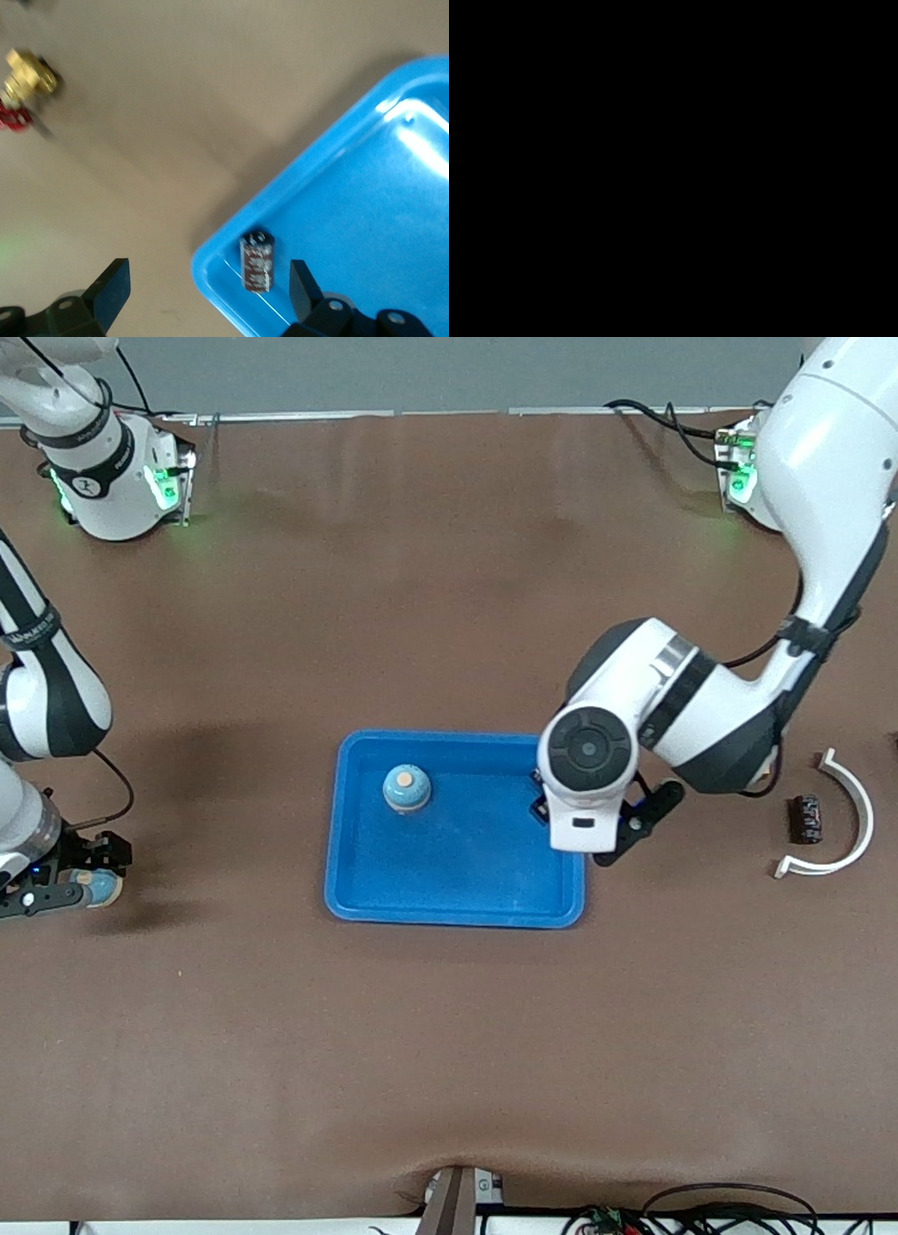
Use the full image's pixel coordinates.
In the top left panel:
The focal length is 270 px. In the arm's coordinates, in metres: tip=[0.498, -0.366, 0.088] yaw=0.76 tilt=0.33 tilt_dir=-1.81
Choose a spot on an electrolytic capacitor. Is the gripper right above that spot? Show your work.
Electrolytic capacitor: at (257, 261)
Going straight down, the gripper lands at: (235, 228)
Error right in the picture: about 0.018 m
Error up in the picture: about -0.030 m
Picture right, in the arm's axes = (cos(yaw), sin(yaw)) = (cos(0.76), sin(0.76)) = (0.725, 0.689)
Picture up, in the arm's axes = (-sin(yaw), cos(yaw)) = (-0.689, 0.725)
Move = error right * picture right + error up * picture up = 0.018 * (0.725, 0.689) + (-0.030) * (-0.689, 0.725) = (0.034, -0.009) m
Target = tip + move = (0.498, -0.366) + (0.034, -0.009) = (0.532, -0.375) m
Length of the move = sqrt(0.034^2 + (-0.009)^2) = 0.035 m
Lined up (within 0.02 m)? 0.035 >= 0.02, so no
